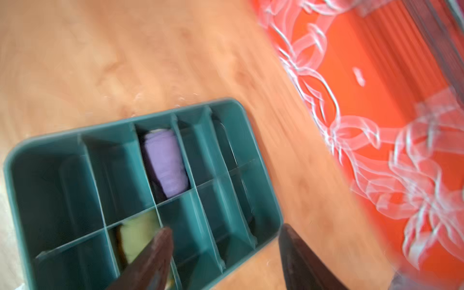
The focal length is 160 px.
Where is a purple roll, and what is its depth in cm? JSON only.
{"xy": [162, 146], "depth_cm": 25.9}
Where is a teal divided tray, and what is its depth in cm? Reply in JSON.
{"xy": [79, 185], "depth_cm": 25.4}
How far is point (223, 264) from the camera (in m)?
0.235
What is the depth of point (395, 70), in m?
0.336
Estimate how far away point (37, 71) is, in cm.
26.6
